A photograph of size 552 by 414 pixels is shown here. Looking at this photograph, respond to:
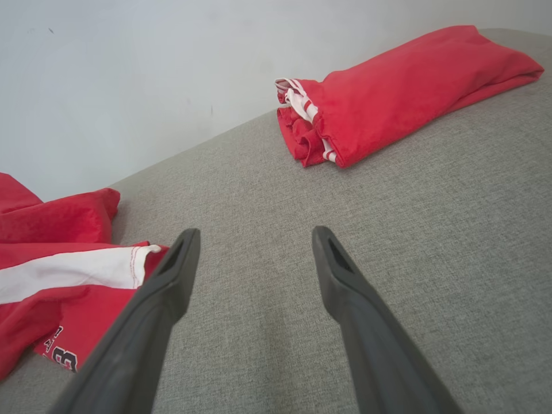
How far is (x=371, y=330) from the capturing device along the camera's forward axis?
68 millimetres

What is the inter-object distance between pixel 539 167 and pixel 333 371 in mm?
170

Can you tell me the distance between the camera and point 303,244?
0.191 m

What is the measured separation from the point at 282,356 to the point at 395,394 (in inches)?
4.03

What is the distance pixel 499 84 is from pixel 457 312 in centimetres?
19.9

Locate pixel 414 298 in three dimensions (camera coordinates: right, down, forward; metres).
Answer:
(0.071, 0.047, 0.145)

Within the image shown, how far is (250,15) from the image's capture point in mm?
458

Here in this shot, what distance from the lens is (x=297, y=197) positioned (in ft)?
0.733

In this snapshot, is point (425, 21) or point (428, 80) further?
point (425, 21)

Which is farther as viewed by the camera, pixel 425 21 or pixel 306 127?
pixel 425 21

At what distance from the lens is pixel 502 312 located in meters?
0.128

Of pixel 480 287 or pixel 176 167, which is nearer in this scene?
pixel 480 287

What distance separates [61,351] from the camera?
189mm

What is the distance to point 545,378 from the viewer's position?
0.108m

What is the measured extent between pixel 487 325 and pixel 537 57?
0.275 m

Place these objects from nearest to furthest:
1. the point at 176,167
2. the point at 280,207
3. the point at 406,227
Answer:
the point at 406,227 → the point at 280,207 → the point at 176,167

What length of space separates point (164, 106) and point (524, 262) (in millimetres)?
563

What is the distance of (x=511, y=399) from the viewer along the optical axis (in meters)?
0.108

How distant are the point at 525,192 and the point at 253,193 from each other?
0.604 ft

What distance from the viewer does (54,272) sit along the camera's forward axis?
21.3 centimetres

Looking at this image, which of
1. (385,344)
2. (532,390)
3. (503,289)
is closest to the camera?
(385,344)

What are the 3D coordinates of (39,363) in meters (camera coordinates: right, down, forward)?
(-0.184, 0.122, 0.206)

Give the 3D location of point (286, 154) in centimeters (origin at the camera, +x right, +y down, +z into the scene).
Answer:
(1.0, -5.1, 27.5)
